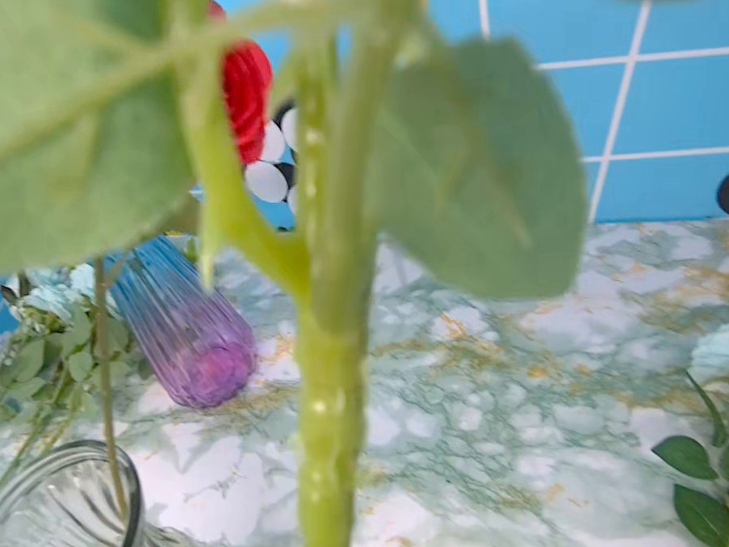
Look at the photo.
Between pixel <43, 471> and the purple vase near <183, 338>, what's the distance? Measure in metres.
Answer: 0.232
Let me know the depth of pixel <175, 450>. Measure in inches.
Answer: 19.7
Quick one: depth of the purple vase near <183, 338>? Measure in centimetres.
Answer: 48.2
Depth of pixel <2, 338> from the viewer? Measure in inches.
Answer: 30.6
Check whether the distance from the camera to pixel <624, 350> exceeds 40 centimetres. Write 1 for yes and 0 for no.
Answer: 1
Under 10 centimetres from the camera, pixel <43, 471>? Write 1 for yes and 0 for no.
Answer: 0
